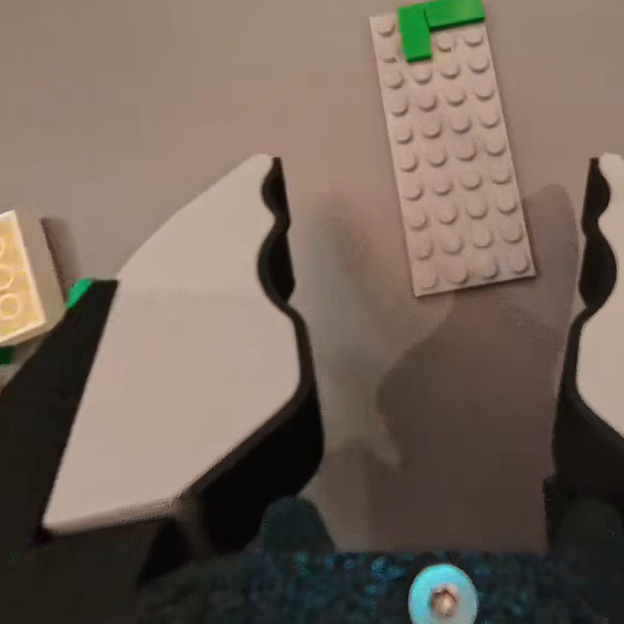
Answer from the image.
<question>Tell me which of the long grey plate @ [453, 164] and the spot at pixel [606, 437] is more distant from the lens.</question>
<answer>the long grey plate @ [453, 164]</answer>
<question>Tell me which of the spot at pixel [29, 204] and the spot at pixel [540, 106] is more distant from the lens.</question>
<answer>the spot at pixel [29, 204]</answer>
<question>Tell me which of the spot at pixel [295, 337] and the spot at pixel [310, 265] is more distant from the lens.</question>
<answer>the spot at pixel [310, 265]</answer>
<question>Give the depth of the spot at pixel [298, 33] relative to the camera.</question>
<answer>0.164 m</answer>
